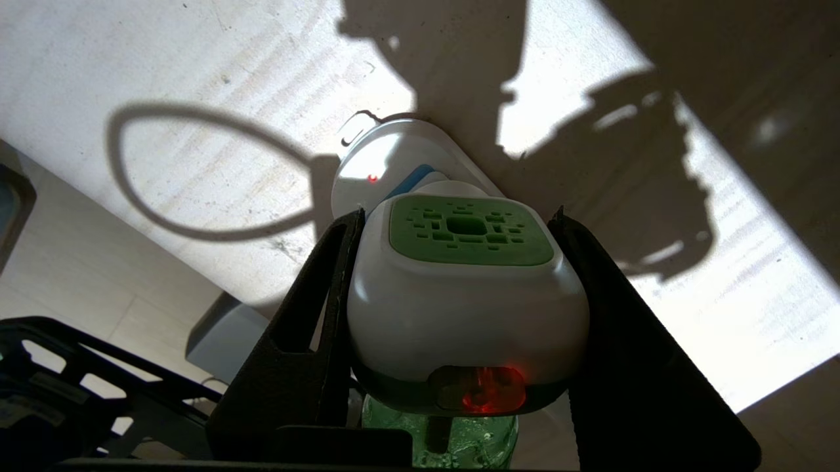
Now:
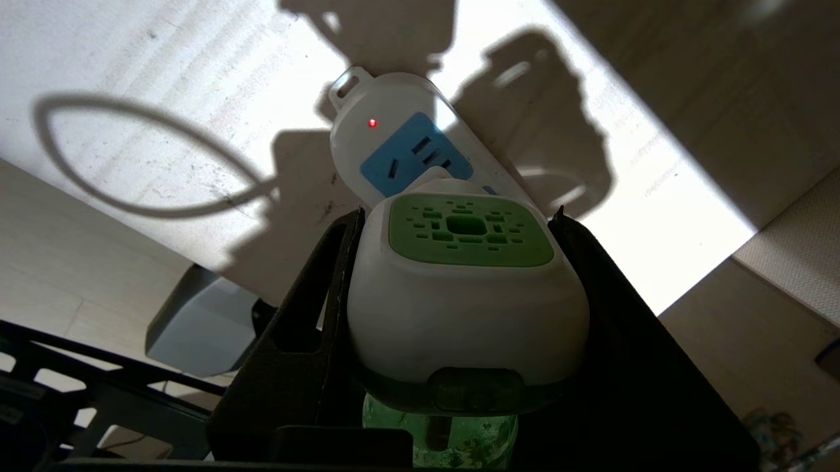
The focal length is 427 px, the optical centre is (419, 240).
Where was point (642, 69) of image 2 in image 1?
[751, 143]
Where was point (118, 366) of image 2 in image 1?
[158, 377]
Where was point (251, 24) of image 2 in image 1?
[324, 73]
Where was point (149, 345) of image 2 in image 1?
[190, 348]
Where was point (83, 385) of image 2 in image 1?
[123, 394]
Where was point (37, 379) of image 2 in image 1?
[82, 383]
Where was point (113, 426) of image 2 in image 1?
[146, 437]
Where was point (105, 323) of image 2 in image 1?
[152, 321]
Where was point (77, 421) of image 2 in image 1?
[114, 428]
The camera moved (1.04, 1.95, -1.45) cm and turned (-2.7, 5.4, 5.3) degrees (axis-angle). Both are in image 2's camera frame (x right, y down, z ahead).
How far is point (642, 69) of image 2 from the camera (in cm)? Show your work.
Match in image 1: (751, 143)
Lens distortion: small
Corrected for the turn = (751, 143) rotated by (2.7, -5.4, -5.3) degrees = (684, 101)
Disparity in x = 684 - 642 = 42 px
Pixels from centre = 684 - 419 = 265 px
Depth = (focal length * move right - pixels from centre * move ahead) / disparity = (427 * 1.04 - 265 * (-1.45)) / 42 = (444.08 - (-384.25)) / 42 = 828.33 / 42 = 19.7 cm
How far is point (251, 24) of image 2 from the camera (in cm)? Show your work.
Match in image 1: (324, 73)
Lens distortion: small
Corrected for the turn = (324, 73) rotated by (2.7, -5.4, -5.3) degrees = (262, 56)
Disparity in y = 56 - 24 = 32 px
Pixels from centre = 56 - 240 = -184 px
Depth = (focal length * move down - pixels from centre * move ahead) / disparity = (427 * 1.95 - (-184) * (-1.45)) / 32 = (832.65 - 266.8) / 32 = 565.85 / 32 = 17.7 cm
